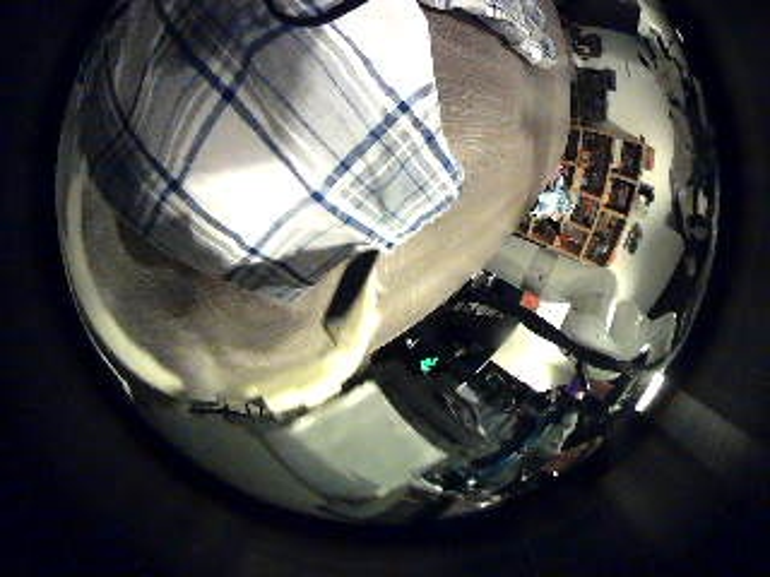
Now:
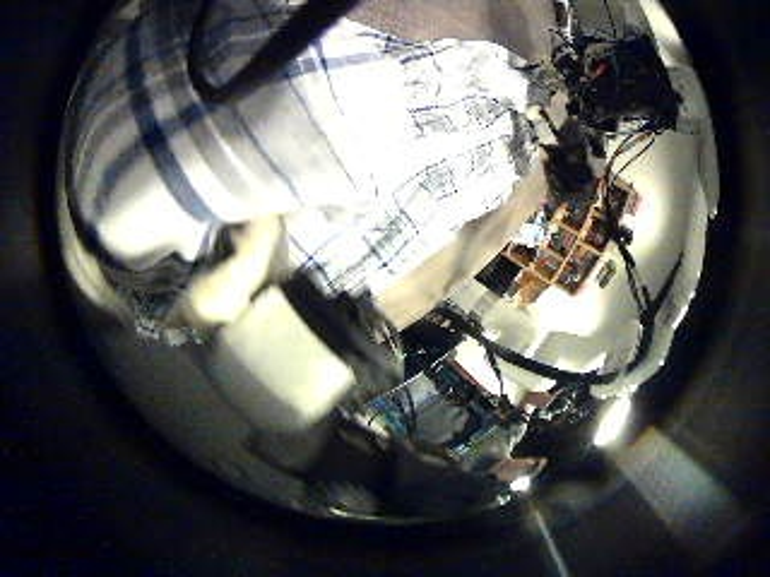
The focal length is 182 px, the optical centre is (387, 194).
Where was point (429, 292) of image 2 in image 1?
[467, 221]
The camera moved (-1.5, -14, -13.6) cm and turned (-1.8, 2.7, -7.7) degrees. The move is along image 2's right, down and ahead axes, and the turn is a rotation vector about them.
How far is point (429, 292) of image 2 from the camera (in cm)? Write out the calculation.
In image 1: (467, 221)
Lens distortion: too large to triangulate
Depth by eye ~ 28.2 cm
